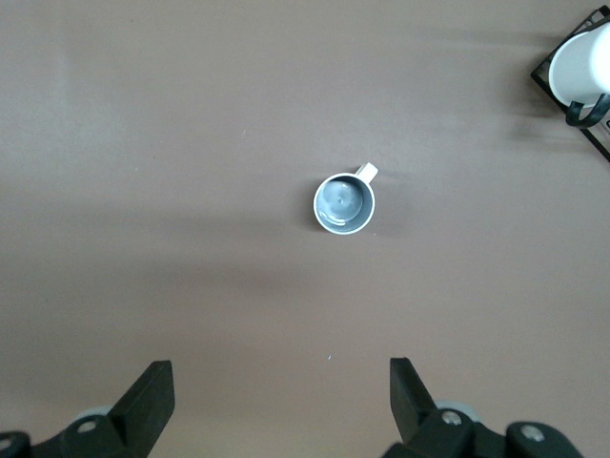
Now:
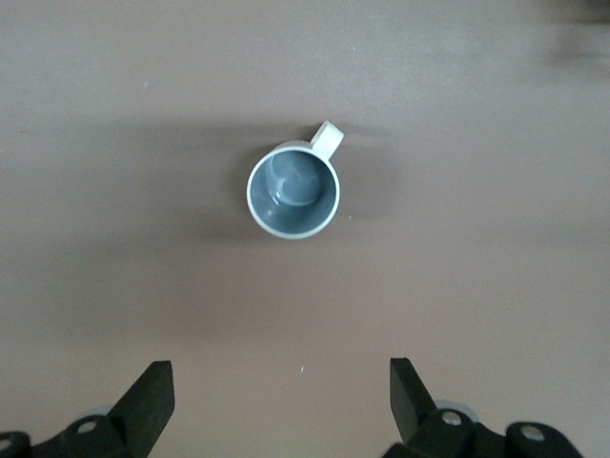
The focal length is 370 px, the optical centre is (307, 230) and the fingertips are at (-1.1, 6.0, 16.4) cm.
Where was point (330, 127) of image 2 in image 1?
[369, 164]
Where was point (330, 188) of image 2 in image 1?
[367, 204]
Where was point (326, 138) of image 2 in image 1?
[367, 170]
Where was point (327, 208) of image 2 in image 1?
[364, 217]
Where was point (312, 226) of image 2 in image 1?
[354, 226]
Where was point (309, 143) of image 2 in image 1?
[354, 173]
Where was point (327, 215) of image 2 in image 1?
[364, 221]
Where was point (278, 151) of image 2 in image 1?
[335, 176]
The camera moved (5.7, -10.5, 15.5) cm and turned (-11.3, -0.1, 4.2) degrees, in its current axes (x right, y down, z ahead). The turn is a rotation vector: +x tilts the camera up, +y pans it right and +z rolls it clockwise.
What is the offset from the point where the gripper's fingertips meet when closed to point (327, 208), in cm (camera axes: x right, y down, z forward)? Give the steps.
Same point in image 1: (364, 217)
Lens distortion: small
Corrected for the turn = (364, 217) rotated by (11.3, 0.1, -4.2) degrees = (362, 138)
Disparity in y = 138 - 208 = -70 px
Pixels from centre = 138 - 230 = -92 px
Depth = (focal length * move down - pixels from centre * move ahead) / disparity = (370 * (-10.5) - (-92) * 15.5) / (-70) = (-3885 - (-1426)) / (-70) = -2459 / (-70) = 35.1 cm
Right of the camera = (x - centre x) * depth / focal length = (327 - 307) * 35.1 / 370 = 1.9 cm
Down from the camera = (y - centre y) * depth / focal length = (208 - 230) * 35.1 / 370 = -2.1 cm
Offset = (right, down, depth) - fingertips = (1.9, -2.1, 35.1) - (-1.1, 6.0, 16.4) = (3.0, -8.1, 18.7) cm
Between the fingers? no
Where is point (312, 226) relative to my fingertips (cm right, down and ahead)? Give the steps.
Same point in image 1: (354, 226)
Lens distortion: small
Corrected for the turn = (354, 226) rotated by (11.3, 0.1, -4.2) degrees = (353, 148)
Disparity in y = 148 - 226 = -78 px
Pixels from centre = 148 - 230 = -82 px
Depth = (focal length * move down - pixels from centre * move ahead) / disparity = (370 * (-10.5) - (-82) * 15.5) / (-78) = (-3885 - (-1271)) / (-78) = -2614 / (-78) = 33.5 cm
Right of the camera = (x - centre x) * depth / focal length = (312 - 307) * 33.5 / 370 = 0.5 cm
Down from the camera = (y - centre y) * depth / focal length = (226 - 230) * 33.5 / 370 = -0.4 cm
Offset = (right, down, depth) - fingertips = (0.5, -0.4, 33.5) - (-1.1, 6.0, 16.4) = (1.6, -6.4, 17.1) cm
Between the fingers? no
